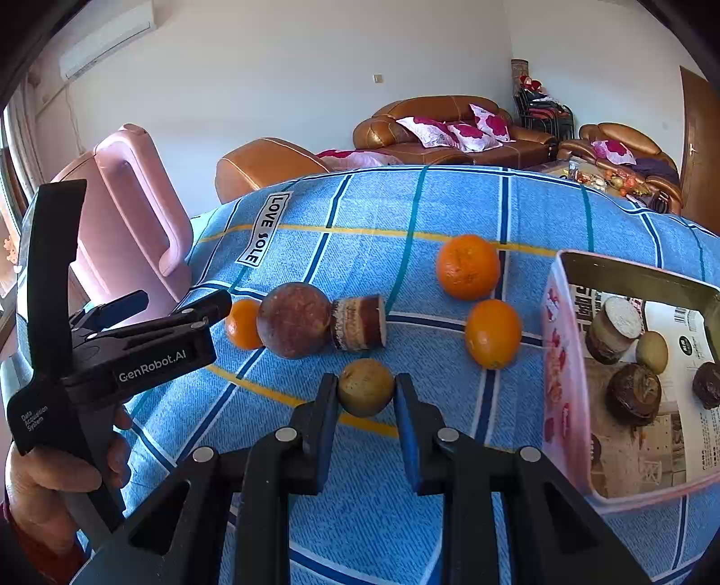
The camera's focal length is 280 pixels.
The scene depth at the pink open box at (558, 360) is 11.4cm.
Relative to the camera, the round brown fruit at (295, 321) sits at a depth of 15.5cm.
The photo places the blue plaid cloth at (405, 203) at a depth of 23.0cm.
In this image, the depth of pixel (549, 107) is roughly 210.8cm.
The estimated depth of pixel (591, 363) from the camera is 12.8cm.
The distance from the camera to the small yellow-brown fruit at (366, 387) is 10.6cm.
